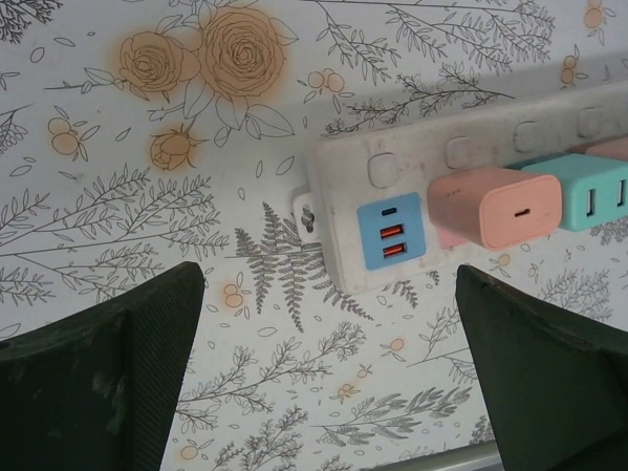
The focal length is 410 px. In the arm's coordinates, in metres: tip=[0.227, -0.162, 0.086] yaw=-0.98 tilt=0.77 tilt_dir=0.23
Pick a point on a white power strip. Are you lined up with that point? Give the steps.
White power strip: at (360, 169)
Spot straight below the gripper: (283, 234)
Offset right in the image: about 0.031 m
Offset up in the image: about 0.035 m
Image right, in the arm's axes = (cos(yaw), sin(yaw)) = (cos(-0.98), sin(-0.98)) = (0.557, -0.830)
Image up, in the arm's axes = (-sin(yaw), cos(yaw)) = (0.830, 0.557)
Move = offset right * image right + offset up * image up = 0.031 * (0.557, -0.830) + 0.035 * (0.830, 0.557) = (0.046, -0.006) m
Goal = tip + move = (0.227, -0.162) + (0.046, -0.006) = (0.273, -0.168) m
Distance to move = sqrt(0.046^2 + (-0.006)^2) = 0.046 m
Lined up (within 0.02 m)? 0.046 >= 0.02, so no
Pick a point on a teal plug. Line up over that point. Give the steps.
Teal plug: at (599, 187)
Spot straight below the gripper: (283, 234)
Offset right in the image: about 0.124 m
Offset up in the image: about 0.027 m
Image right, in the arm's axes = (cos(yaw), sin(yaw)) = (cos(-0.98), sin(-0.98)) = (0.557, -0.830)
Image up, in the arm's axes = (-sin(yaw), cos(yaw)) = (0.830, 0.557)
Move = offset right * image right + offset up * image up = 0.124 * (0.557, -0.830) + 0.027 * (0.830, 0.557) = (0.091, -0.088) m
Goal = tip + move = (0.227, -0.162) + (0.091, -0.088) = (0.318, -0.250) m
Distance to move = sqrt(0.091^2 + (-0.088)^2) = 0.127 m
Lined up before the move (within 0.02 m)? 0.127 >= 0.02, so no
